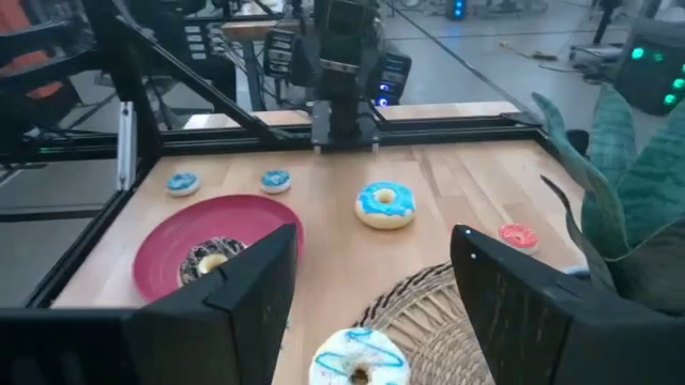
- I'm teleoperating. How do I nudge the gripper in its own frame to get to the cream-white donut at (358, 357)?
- 0.3 cm right; 18.0 cm down; 12.6 cm forward
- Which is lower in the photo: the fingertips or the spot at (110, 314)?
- the spot at (110, 314)
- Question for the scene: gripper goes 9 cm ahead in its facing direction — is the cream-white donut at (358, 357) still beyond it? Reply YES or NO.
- YES
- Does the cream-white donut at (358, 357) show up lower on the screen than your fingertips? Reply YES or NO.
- YES
